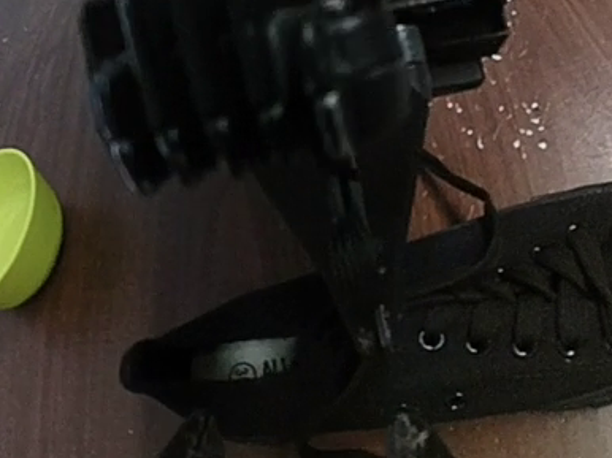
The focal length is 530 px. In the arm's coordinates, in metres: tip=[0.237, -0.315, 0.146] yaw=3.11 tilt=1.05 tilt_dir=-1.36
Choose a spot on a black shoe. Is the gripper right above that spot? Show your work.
Black shoe: at (604, 286)
Going straight down, the gripper lands at: (429, 449)
Offset right in the image ≈ 0.074 m
Offset up in the image ≈ 0.045 m
Image right, in the arm's axes = (cos(yaw), sin(yaw)) = (cos(3.11), sin(3.11)) = (-1.000, 0.032)
Image up, in the arm's axes = (-sin(yaw), cos(yaw)) = (-0.032, -1.000)
Move = offset right × image right + offset up × image up = 0.074 × (-1.000, 0.032) + 0.045 × (-0.032, -1.000) = (-0.075, -0.043) m
New position = tip + move = (0.237, -0.315) + (-0.075, -0.043) = (0.162, -0.358) m
Distance to move = √((-0.075)² + (-0.043)²) = 0.086 m
Lined up (within 0.02 m)? 0.086 ≥ 0.02, so no
